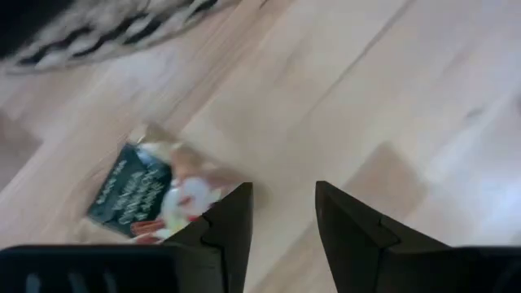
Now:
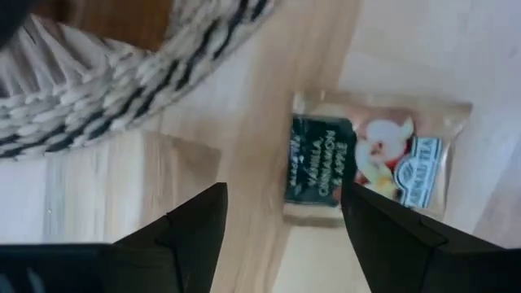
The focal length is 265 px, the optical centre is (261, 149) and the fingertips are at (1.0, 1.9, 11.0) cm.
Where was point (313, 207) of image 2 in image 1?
[107, 229]
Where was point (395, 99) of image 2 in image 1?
[217, 167]
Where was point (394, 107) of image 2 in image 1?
[214, 173]
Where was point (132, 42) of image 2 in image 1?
out of view
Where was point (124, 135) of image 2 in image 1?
out of view
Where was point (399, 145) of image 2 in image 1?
[203, 206]
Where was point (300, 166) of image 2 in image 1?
[112, 188]
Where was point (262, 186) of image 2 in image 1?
[69, 192]
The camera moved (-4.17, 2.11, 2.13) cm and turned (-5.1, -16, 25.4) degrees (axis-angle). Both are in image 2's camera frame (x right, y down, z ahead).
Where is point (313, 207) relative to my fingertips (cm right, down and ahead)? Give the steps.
Same point in image 1: (107, 229)
Lens distortion: small
With the camera's turn undone = (107, 229) rotated by (5.1, 16, -25.4) degrees = (232, 234)
Disparity in x = 232 − 313 = -81 px
Pixels from centre = 232 − 261 = -29 px
Depth = (focal length × move right − pixels from centre × move ahead) ÷ disparity = (265 × (-4.17) − (-29) × 2.13) ÷ (-81) = (-1105.05 − (-61.77)) ÷ (-81) = -1043.28 ÷ (-81) = 12.9 cm
Right of the camera = (x − centre x) × depth ÷ focal length = (313 − 261) × 12.9 ÷ 265 = 2.5 cm
Down from the camera = (y − centre y) × depth ÷ focal length = (207 − 149) × 12.9 ÷ 265 = 2.8 cm
Offset = (right, down, depth) − fingertips = (2.5, 2.8, 12.9) − (1.0, 1.9, 11.0) = (1.5, 0.9, 1.9) cm
Between the fingers? no
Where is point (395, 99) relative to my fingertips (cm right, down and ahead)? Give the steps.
Same point in image 1: (217, 167)
Lens distortion: small
With the camera's turn undone = (217, 167) rotated by (5.1, 16, -25.4) degrees = (296, 145)
Disparity in x = 296 − 395 = -99 px
Pixels from centre = 296 − 261 = 35 px
Depth = (focal length × move right − pixels from centre × move ahead) ÷ disparity = (265 × (-4.17) − 35 × 2.13) ÷ (-99) = (-1105.05 − 74.55) ÷ (-99) = -1179.6 ÷ (-99) = 11.9 cm
Right of the camera = (x − centre x) × depth ÷ focal length = (395 − 261) × 11.9 ÷ 265 = 6.0 cm
Down from the camera = (y − centre y) × depth ÷ focal length = (99 − 149) × 11.9 ÷ 265 = -2.2 cm
Offset = (right, down, depth) − fingertips = (6.0, -2.2, 11.9) − (1.0, 1.9, 11.0) = (5.0, -4.1, 0.9) cm
Between the fingers? no
